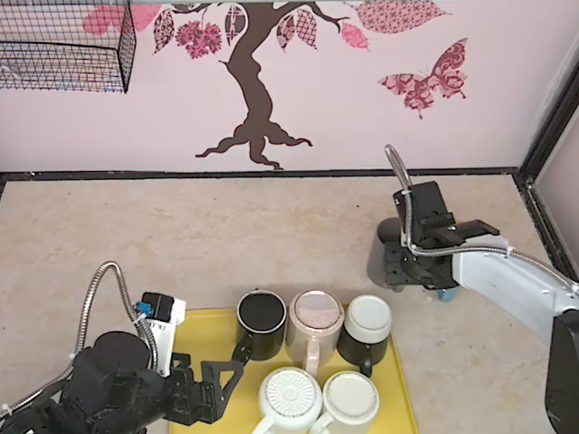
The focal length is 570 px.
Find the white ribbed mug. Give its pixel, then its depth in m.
(290, 401), 0.822 m
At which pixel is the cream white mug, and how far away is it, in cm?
(351, 397), 83.9 cm
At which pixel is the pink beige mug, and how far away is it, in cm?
(316, 321), 85.4 cm
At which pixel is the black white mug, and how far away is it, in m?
(363, 341), 0.900 m
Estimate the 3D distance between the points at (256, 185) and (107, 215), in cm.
31.9
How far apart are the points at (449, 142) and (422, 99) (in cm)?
12.8
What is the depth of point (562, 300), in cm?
53.9
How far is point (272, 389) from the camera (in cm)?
83.4
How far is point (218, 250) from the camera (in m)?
1.108
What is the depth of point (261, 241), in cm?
112.3
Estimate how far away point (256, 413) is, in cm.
83.7
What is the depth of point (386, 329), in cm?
88.6
